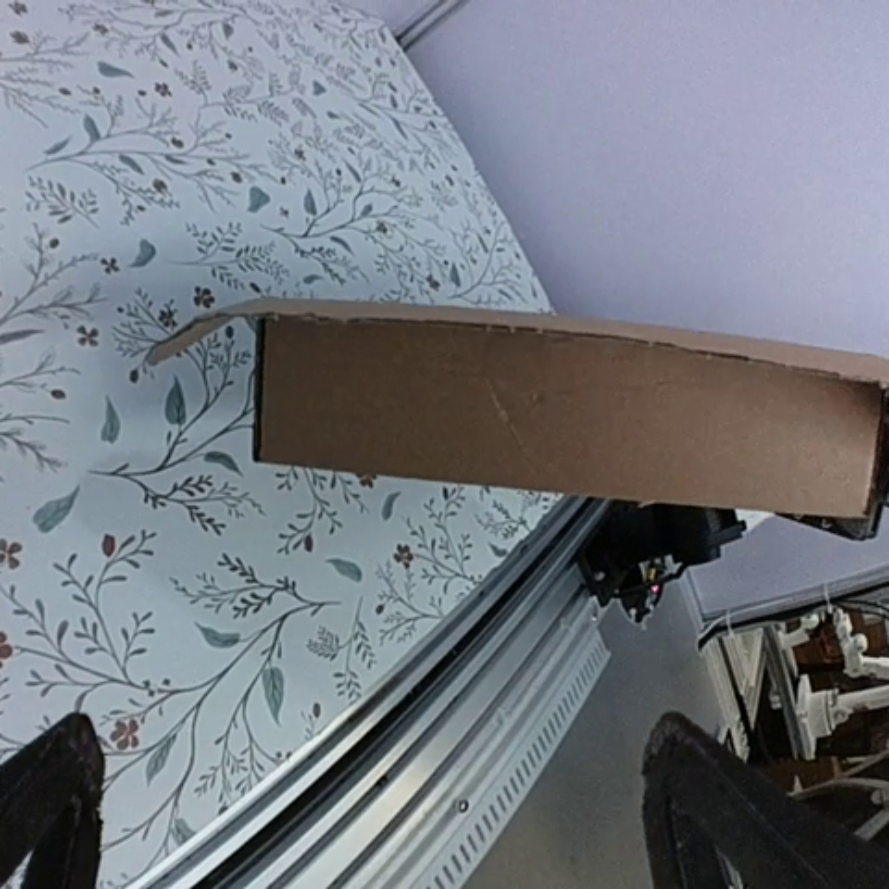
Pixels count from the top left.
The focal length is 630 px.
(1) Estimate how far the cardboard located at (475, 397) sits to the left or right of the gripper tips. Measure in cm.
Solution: I'd say 3.7cm right.
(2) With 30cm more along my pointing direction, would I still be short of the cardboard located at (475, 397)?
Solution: No
